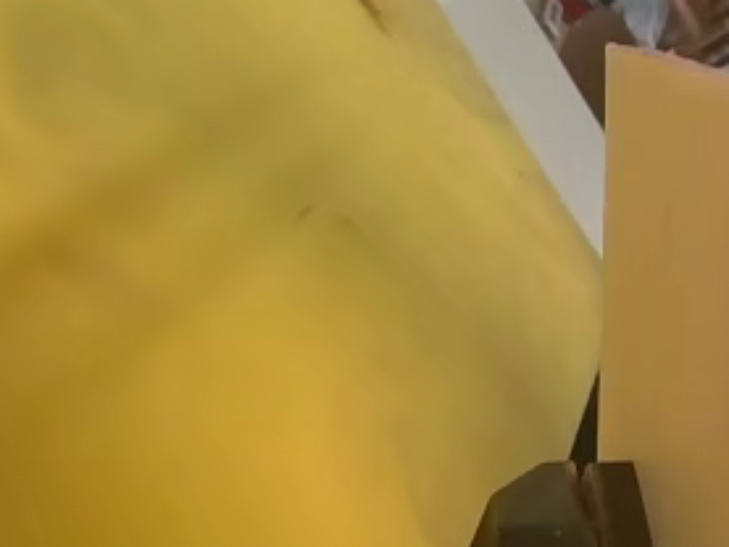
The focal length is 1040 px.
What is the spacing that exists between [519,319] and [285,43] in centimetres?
11.4

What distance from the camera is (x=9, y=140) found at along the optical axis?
0.197 metres

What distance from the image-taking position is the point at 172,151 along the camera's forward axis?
23.6 cm

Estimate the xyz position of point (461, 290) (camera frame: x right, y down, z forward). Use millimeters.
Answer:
(30, 6, 324)

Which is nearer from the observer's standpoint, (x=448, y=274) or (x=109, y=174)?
(x=109, y=174)

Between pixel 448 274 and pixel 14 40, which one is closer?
pixel 14 40

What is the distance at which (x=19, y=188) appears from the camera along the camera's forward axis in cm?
19.1

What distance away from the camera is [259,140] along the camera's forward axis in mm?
269

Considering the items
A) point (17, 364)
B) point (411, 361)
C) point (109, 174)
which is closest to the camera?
point (17, 364)

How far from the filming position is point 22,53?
0.702ft

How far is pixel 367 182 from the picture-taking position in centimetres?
30.9

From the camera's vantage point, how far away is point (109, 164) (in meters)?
0.216

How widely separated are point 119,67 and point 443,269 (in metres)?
0.120

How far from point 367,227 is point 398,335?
0.035 meters

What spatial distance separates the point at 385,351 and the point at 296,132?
0.216ft

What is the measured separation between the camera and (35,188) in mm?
195

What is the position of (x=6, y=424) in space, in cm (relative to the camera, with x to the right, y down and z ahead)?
(-5.2, 2.3, 15.9)

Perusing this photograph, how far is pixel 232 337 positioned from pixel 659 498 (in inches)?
6.13

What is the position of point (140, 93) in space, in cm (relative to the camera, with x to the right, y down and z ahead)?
(-4.6, -3.7, 23.8)

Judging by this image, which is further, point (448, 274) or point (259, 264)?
point (448, 274)

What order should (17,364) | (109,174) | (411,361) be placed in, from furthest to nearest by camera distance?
(411,361) > (109,174) > (17,364)

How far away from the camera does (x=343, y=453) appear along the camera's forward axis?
224mm

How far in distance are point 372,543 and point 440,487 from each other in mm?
38
